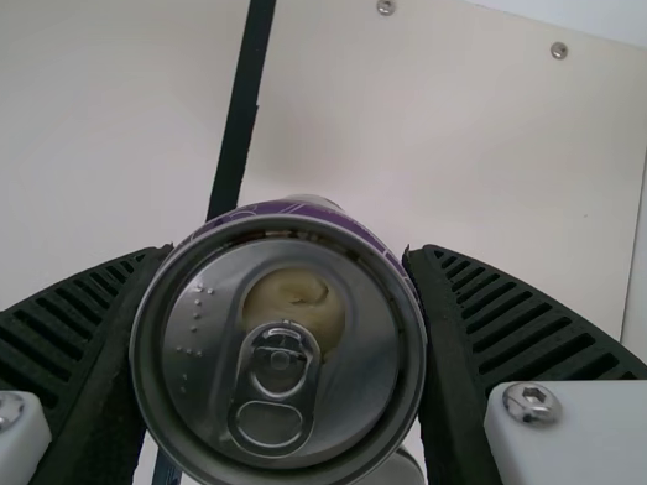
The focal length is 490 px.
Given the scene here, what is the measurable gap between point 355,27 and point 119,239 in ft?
0.73

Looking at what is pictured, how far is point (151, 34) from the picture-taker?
0.33 meters

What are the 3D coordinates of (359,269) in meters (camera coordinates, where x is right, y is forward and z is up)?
(0.007, 0.092, -0.005)

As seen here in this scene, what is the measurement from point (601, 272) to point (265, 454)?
0.36 meters

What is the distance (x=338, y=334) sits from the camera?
0.09 metres

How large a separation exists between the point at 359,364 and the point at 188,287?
0.04 meters

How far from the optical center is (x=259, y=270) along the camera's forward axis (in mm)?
92

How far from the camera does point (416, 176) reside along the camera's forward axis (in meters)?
0.35

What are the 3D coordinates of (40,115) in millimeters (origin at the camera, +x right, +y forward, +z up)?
(-191, 323, 85)

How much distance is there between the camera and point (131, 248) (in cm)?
32.7

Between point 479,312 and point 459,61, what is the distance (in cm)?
31.3

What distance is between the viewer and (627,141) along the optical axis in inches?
14.67

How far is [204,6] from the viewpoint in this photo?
13.27 inches

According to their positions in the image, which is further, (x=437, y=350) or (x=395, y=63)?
(x=395, y=63)

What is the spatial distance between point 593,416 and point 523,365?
0.01m

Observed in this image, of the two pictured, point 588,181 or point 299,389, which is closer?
point 299,389

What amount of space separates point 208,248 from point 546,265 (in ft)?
1.08

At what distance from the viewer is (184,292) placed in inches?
3.64

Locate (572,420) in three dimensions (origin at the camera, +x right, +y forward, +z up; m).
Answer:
(0.032, 0.062, -0.023)

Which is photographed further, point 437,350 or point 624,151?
point 624,151

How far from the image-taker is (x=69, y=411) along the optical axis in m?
0.07
